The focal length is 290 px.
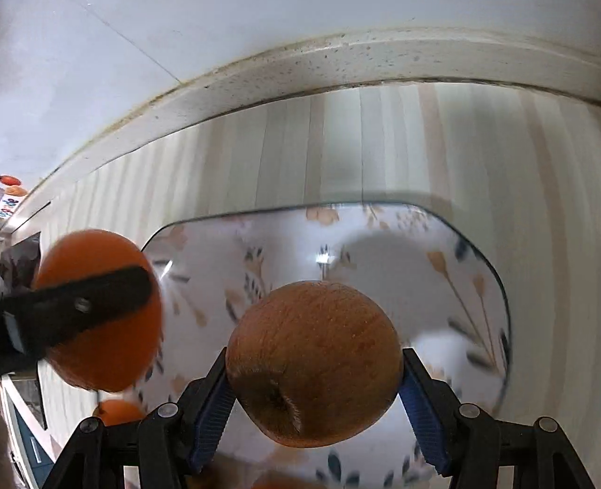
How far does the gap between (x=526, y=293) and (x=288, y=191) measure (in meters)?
0.170

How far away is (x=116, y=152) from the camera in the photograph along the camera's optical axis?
29.6 cm

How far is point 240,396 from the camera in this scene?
0.280 feet

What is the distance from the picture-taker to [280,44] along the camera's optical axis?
181mm

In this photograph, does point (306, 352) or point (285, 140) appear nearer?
point (306, 352)

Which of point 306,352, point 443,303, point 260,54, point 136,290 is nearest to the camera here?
point 306,352

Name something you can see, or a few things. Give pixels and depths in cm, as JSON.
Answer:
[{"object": "floral tray", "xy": [480, 262], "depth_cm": 12.1}]

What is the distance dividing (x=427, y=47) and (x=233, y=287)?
0.216m

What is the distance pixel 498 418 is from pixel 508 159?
6.49 inches

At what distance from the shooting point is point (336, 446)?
138 millimetres

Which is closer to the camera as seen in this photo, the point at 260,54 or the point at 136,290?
the point at 136,290

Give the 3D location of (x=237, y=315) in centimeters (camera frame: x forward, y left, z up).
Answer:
(18.8, 4.3, -4.7)

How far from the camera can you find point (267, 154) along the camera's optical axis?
21.7cm

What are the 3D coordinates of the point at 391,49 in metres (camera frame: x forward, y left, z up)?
(0.162, -0.060, 0.139)

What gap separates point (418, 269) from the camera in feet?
0.486

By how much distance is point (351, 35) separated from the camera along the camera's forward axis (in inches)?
6.46

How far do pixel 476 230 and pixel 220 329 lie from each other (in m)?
0.180

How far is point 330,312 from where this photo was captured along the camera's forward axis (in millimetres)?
84
